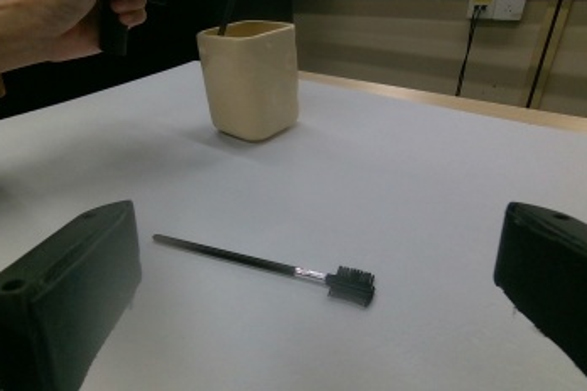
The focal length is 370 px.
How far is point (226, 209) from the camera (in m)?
0.300
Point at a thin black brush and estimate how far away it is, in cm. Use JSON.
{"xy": [350, 283], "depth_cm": 21.9}
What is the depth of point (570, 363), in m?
0.173
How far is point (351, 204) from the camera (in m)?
0.292
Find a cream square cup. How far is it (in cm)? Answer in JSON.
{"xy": [250, 59], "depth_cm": 34.5}
